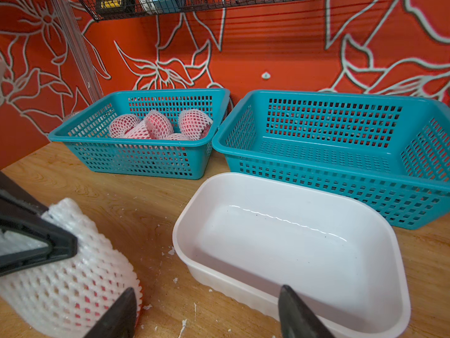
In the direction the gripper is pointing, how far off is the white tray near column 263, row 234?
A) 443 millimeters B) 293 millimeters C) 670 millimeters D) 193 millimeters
D
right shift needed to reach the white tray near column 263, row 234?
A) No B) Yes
B
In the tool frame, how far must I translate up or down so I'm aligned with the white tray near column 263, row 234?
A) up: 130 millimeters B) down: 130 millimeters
B
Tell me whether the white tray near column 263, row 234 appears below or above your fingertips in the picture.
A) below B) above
B
